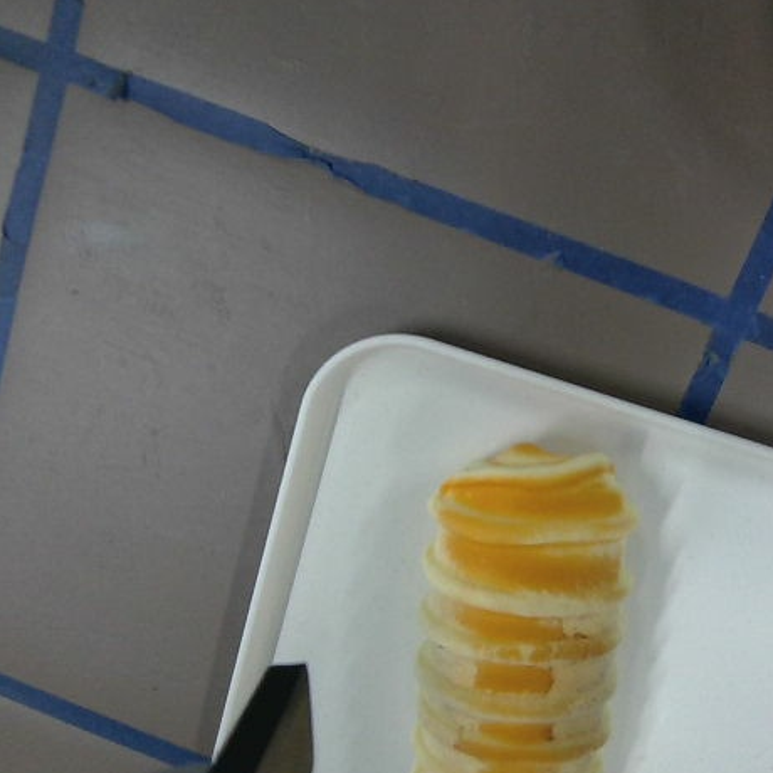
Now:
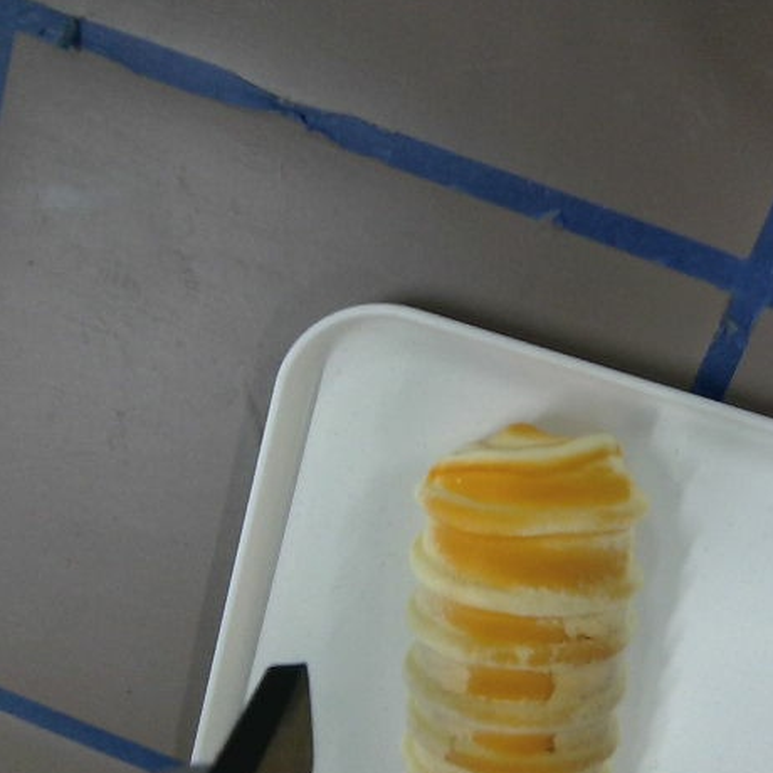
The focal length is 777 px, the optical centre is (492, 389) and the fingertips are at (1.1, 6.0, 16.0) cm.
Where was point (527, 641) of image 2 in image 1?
[530, 640]
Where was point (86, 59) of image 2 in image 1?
[132, 109]
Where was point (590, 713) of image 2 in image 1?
[585, 705]
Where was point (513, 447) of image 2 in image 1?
[518, 465]
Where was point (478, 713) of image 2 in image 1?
[484, 705]
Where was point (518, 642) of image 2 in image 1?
[521, 640]
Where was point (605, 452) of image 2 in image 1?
[600, 470]
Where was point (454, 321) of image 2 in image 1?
[464, 351]
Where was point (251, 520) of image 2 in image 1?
[275, 530]
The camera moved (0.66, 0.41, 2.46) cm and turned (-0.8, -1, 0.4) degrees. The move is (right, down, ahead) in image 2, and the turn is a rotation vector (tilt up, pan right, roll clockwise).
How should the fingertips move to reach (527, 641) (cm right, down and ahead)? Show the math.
Match in image 1: (530, 640)
Lens distortion: small
Corrected for the turn = (530, 640) rotated by (0.8, 1, -0.4) degrees = (545, 628)
Parallax in x = 545 - 527 = 18 px
Pixels from centre = 545 - 492 = 53 px
Depth = (focal length * move right - pixels from centre * move ahead) / parallax = (777 * 0.66 - 53 * 2.46) / 18 = (512.82 - 130.38) / 18 = 382.44 / 18 = 21.2 cm
Right of the camera = (x - centre x) * depth / focal length = (527 - 492) * 21.2 / 777 = 1.0 cm
Down from the camera = (y - centre y) * depth / focal length = (641 - 389) * 21.2 / 777 = 6.9 cm
From the fingertips = (right, down, depth) - fingertips = (1.0, 6.9, 21.2) - (1.1, 6.0, 16.0) = (-0.1, 0.9, 5.2) cm
Is that point where the fingertips would close? no
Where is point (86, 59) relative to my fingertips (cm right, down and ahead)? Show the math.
Match in image 1: (132, 109)
Lens distortion: small
Corrected for the turn = (132, 109) rotated by (0.8, 1, -0.4) degrees = (145, 101)
Parallax in x = 145 - 86 = 59 px
Pixels from centre = 145 - 492 = -347 px
Depth = (focal length * move right - pixels from centre * move ahead) / parallax = (777 * 0.66 - (-347) * 2.46) / 59 = (512.82 - (-853.62)) / 59 = 1366.44 / 59 = 23.2 cm
Right of the camera = (x - centre x) * depth / focal length = (86 - 492) * 23.2 / 777 = -12.1 cm
Down from the camera = (y - centre y) * depth / focal length = (59 - 389) * 23.2 / 777 = -9.9 cm
From the fingertips = (right, down, depth) - fingertips = (-12.1, -9.9, 23.2) - (1.1, 6.0, 16.0) = (-13.2, -15.9, 7.2) cm
Is that point where the fingertips would close? no
